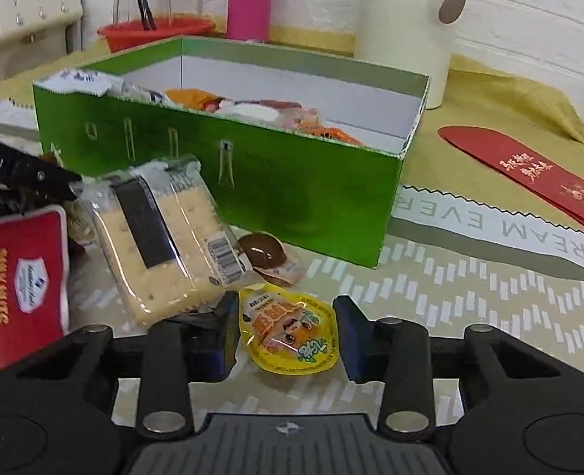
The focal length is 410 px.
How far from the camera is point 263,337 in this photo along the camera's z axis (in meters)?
0.13

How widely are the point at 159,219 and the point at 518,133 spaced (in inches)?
18.39

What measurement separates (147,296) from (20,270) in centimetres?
7.5

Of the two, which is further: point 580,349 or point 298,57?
point 298,57

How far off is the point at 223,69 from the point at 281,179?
26.3cm

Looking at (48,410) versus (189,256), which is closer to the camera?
(48,410)

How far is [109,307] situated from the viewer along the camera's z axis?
0.19m

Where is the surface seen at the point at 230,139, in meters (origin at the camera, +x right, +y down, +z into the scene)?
(-0.033, -0.053, 0.219)

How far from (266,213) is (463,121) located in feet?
1.17

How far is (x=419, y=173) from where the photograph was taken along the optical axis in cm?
34.0

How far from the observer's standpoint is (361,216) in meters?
0.22

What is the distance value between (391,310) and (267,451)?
16.4cm

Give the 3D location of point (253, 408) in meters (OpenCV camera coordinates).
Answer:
(-0.015, 0.069, 0.157)

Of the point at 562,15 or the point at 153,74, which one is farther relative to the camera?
the point at 562,15

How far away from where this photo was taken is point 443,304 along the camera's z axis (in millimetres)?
213

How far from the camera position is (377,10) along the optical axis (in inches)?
17.87

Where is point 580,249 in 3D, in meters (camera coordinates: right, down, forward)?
(0.221, 0.015, 0.262)

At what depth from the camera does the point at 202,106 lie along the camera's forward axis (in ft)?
1.11

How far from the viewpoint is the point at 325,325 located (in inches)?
5.24

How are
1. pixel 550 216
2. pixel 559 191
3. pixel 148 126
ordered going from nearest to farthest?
pixel 148 126
pixel 550 216
pixel 559 191

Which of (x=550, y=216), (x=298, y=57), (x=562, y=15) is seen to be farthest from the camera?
(x=562, y=15)

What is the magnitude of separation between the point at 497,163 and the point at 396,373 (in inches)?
14.12

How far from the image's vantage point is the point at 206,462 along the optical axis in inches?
1.98
